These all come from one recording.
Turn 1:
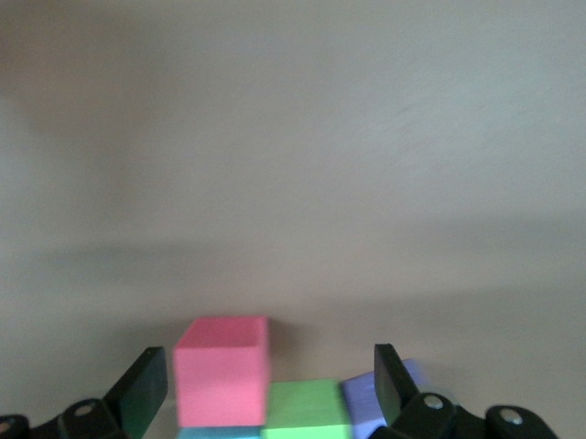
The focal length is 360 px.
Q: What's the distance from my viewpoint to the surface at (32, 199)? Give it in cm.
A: Roughly 29.2 cm from the viewpoint.
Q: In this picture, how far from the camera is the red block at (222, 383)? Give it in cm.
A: It's 24.5 cm away.
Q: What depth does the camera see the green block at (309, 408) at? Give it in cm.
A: It's about 27.1 cm away.
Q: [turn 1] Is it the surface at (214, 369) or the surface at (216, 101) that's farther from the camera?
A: The surface at (216, 101) is further away.
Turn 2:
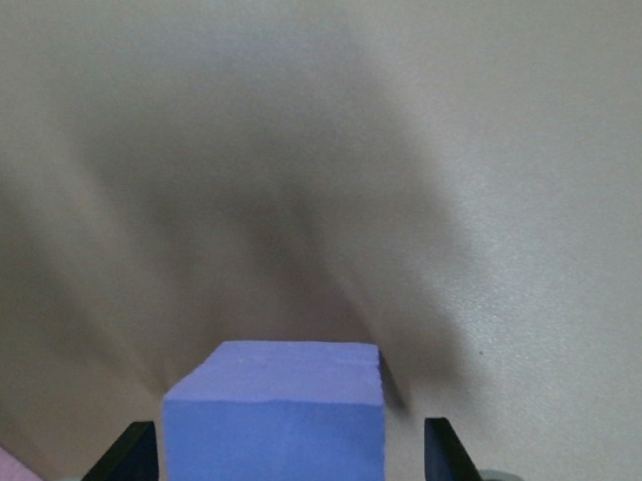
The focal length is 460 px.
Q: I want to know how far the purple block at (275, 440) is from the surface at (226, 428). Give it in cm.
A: Estimated: 1.3 cm.
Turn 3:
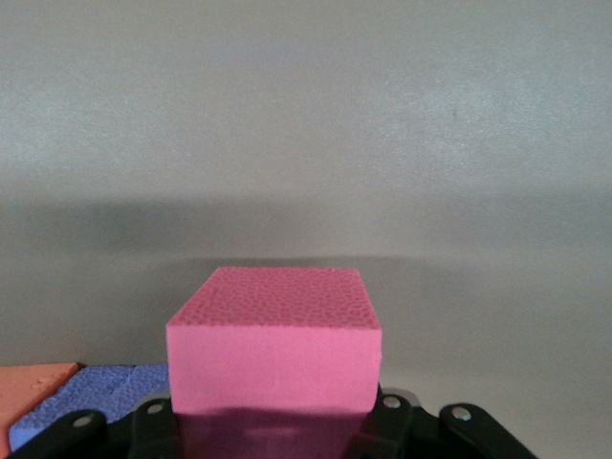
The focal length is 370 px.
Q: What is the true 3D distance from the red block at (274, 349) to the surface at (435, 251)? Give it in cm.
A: Just about 13.6 cm.
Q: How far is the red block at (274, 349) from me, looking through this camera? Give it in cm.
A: The camera is 10.3 cm from the red block at (274, 349).
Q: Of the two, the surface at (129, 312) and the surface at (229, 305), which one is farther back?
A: That would be the surface at (129, 312).
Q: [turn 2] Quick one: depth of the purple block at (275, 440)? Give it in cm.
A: It's 11.8 cm away.
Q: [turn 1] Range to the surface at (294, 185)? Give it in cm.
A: It's roughly 28.7 cm from the lens.
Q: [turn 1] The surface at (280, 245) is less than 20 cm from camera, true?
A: No.
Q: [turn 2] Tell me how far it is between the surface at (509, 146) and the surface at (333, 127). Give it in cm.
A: That's roughly 6.1 cm.
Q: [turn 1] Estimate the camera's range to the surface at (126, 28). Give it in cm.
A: About 27.7 cm.
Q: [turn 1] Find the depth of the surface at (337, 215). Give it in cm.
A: 28.9 cm.
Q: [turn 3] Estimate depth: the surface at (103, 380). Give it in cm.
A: Around 21.1 cm.
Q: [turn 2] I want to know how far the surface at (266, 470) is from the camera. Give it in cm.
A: Roughly 11.8 cm.
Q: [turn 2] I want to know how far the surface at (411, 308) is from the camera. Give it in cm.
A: It's about 16.5 cm away.
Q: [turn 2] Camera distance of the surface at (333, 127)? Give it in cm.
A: 16.5 cm or so.
